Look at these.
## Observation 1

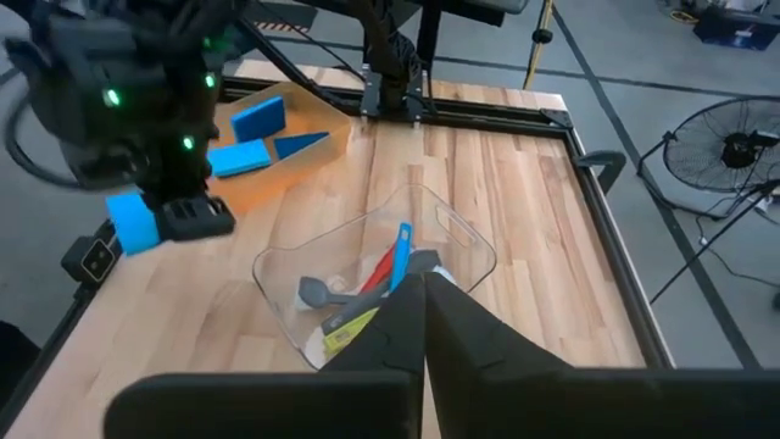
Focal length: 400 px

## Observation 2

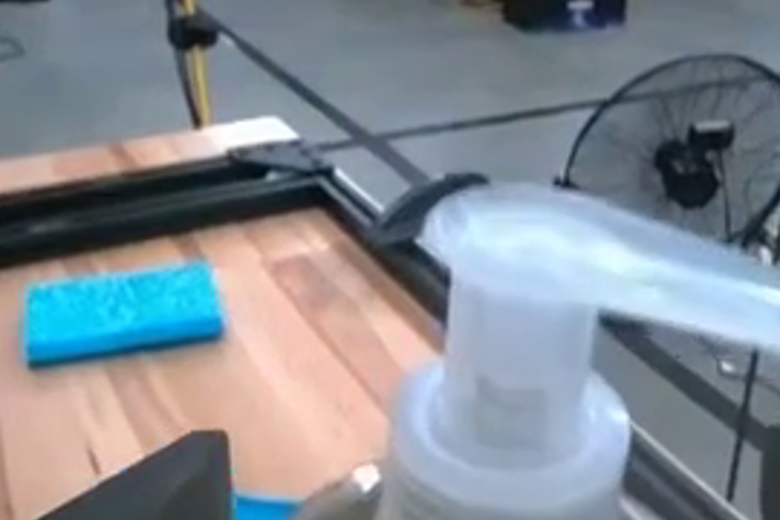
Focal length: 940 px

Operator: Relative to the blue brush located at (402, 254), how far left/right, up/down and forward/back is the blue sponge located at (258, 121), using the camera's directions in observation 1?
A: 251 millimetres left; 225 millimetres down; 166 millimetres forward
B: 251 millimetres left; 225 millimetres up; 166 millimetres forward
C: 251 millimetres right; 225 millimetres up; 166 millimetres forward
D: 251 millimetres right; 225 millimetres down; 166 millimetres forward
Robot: B
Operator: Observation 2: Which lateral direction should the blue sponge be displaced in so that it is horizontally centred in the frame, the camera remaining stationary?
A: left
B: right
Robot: B
